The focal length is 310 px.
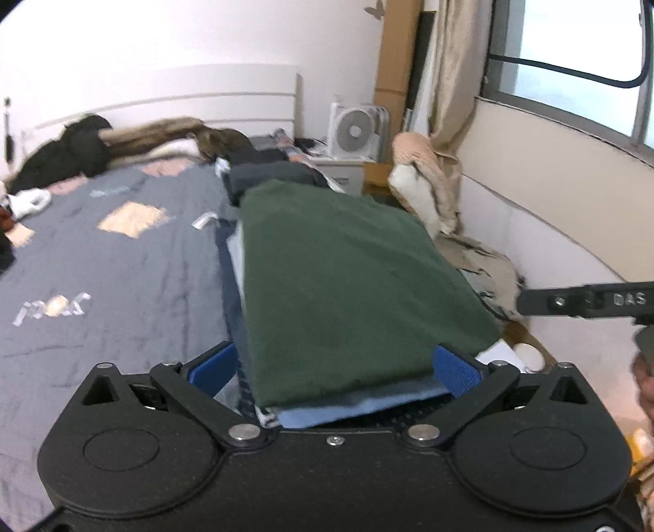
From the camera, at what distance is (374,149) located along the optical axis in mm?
1730

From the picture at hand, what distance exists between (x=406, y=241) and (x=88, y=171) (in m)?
1.464

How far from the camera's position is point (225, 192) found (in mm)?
796

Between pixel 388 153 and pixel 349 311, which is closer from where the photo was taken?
pixel 349 311

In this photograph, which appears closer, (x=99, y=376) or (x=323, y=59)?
(x=99, y=376)

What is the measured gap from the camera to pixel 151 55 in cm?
115.7

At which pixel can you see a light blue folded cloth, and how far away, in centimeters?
(360,403), 26.6 centimeters

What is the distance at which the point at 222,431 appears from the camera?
0.061 metres

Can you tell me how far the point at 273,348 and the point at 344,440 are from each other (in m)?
0.211

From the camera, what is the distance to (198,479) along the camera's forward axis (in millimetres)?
44

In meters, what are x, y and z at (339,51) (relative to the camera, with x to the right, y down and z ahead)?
(0.030, -1.358, 1.555)

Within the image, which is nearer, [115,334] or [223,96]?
[115,334]

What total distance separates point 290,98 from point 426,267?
1680 mm

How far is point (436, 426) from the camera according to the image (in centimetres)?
6.4

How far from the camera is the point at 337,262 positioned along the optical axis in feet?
1.047

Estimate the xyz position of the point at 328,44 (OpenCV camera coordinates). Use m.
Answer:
(-0.039, -1.382, 1.509)

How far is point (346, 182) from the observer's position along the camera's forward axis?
1.721 meters

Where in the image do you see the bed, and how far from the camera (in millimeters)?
(123,262), 586 millimeters

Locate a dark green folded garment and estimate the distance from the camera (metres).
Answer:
(352, 278), 0.310 metres

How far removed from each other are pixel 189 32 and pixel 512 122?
5.627ft
